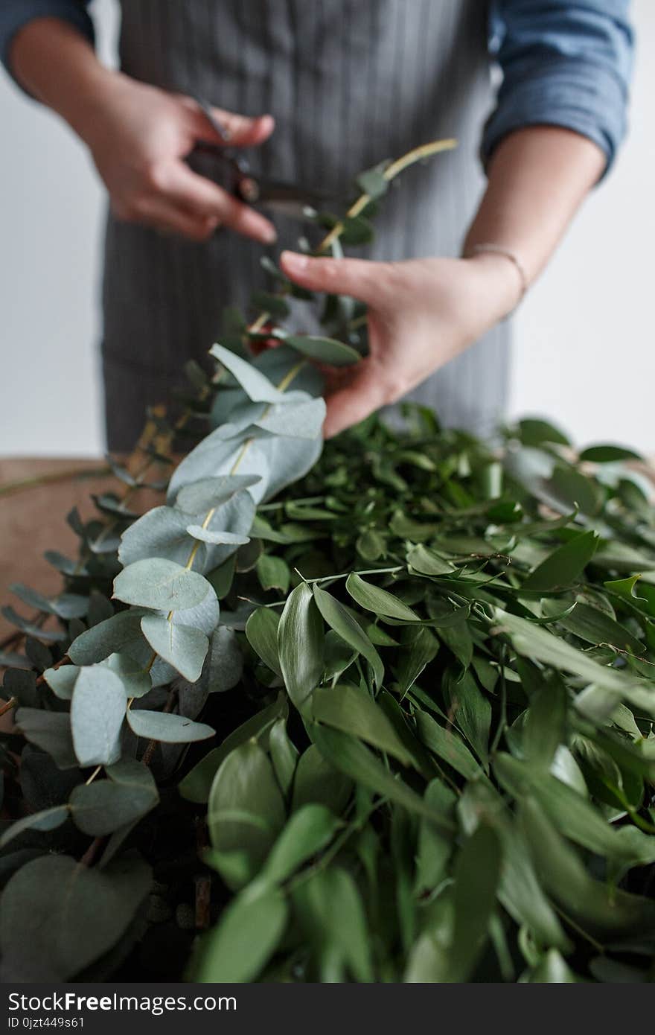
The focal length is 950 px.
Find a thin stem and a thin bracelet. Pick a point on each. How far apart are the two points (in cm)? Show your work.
Thin stem: pixel (387, 176), depth: about 73.5 cm
Thin bracelet: pixel (507, 256), depth: about 72.9 cm
Gap across the image: about 11.1 cm
Depth gap = 73.5 - 72.9 = 0.6 cm
Total distance = sqrt(gap across the image^2 + depth gap^2) = sqrt(11.1^2 + 0.6^2) = 11.1 cm
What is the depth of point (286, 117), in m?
0.952
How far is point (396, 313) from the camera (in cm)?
64.5
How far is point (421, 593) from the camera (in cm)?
51.6
